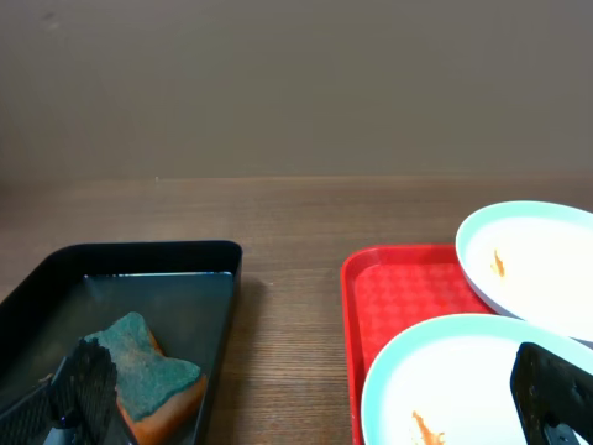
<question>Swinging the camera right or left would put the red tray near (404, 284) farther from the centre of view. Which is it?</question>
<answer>Left.</answer>
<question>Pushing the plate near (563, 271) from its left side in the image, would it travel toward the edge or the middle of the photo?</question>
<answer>The edge.</answer>
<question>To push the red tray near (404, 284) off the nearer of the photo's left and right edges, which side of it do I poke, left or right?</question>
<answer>Left.</answer>
